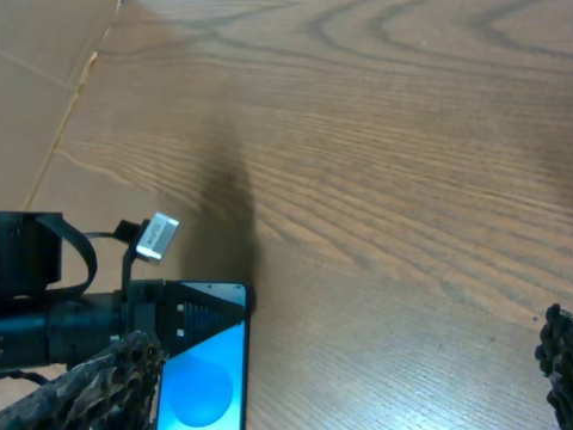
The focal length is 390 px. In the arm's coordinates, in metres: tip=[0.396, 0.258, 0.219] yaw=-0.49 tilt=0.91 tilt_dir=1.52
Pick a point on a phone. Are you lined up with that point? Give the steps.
Phone: at (203, 381)
Spot straight below the gripper: (483, 361)
Error right in the image ≈ -0.254 m
Error up in the image ≈ -0.021 m
Image right, in the arm's axes = (cos(yaw), sin(yaw)) = (cos(-0.49), sin(-0.49)) = (0.882, -0.471)
Image up, in the arm's axes = (-sin(yaw), cos(yaw)) = (0.471, 0.882)
Move = error right * image right + error up * image up = -0.254 * (0.882, -0.471) + (-0.021) * (0.471, 0.882) = (-0.234, 0.101) m
New position = tip + move = (0.396, 0.258) + (-0.234, 0.101) = (0.162, 0.359) m
Distance to move = sqrt((-0.234)^2 + 0.101^2) = 0.255 m
Lined up (within 0.02 m)? 0.255 >= 0.02, so no
